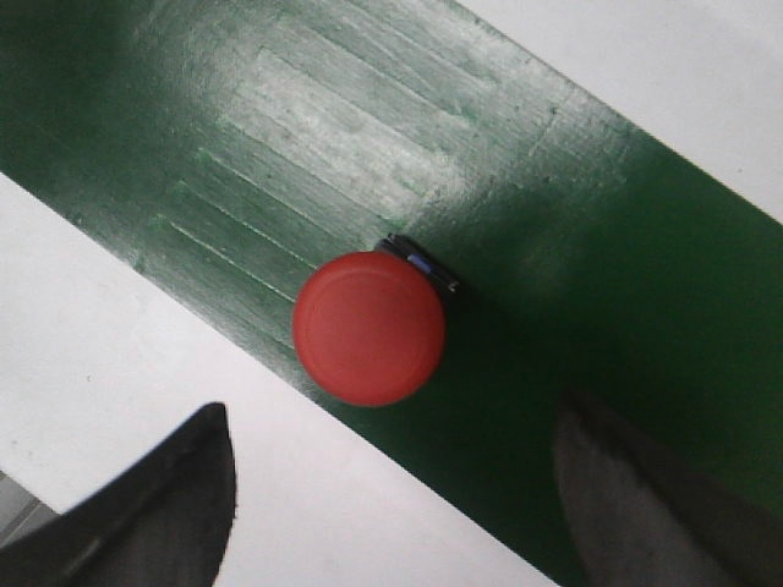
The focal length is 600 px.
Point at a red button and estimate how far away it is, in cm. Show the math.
Position in the image: (368, 312)
Edge pixels: (314, 273), (423, 382)
Apparent size = √((423 − 314)² + (382 − 273)²) = 154 px
Actual size ≈ 3.8 cm
Distance from the camera = focal length × actual size / apparent size = 600 × 3.8 / 154 = 14.8 cm
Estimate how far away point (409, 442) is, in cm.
22.4
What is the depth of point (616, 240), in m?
0.209
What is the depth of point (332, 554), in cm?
30.7
